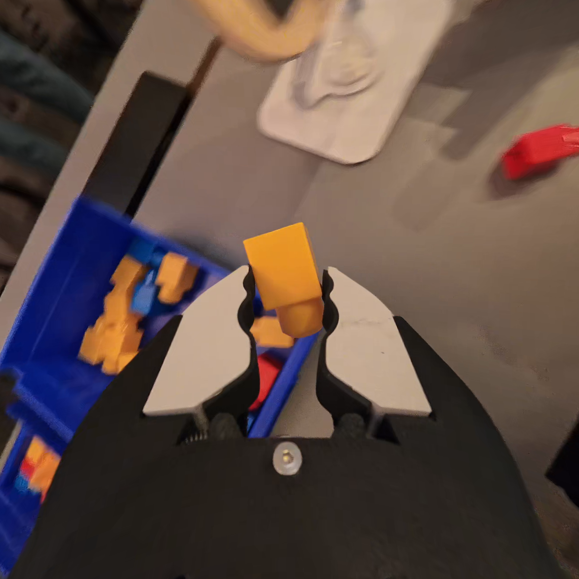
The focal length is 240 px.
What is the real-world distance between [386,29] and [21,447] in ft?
2.920

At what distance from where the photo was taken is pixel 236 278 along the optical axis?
11.3cm

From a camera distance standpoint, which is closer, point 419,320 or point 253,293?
point 253,293

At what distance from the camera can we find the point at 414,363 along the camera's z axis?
73 mm

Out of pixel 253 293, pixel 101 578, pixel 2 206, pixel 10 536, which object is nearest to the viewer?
pixel 101 578

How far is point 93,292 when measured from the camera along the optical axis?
0.322 m

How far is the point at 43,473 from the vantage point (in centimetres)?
38.3

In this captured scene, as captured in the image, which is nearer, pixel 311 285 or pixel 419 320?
pixel 311 285

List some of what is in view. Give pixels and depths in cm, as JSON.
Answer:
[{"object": "red block", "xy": [539, 156], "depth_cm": 23.0}, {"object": "orange block", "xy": [282, 269], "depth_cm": 12.3}]

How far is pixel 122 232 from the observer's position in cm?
31.4

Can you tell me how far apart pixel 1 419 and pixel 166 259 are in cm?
87.1

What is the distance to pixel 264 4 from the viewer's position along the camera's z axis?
135mm

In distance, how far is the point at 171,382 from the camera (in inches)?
2.67

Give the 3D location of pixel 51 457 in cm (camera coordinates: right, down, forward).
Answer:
(-37.0, 26.1, 37.8)

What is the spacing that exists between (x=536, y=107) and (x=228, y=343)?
1.314 ft

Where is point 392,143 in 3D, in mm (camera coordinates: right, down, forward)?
(124, -176, 293)

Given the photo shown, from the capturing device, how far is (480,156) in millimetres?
270

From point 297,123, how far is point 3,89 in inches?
101.84
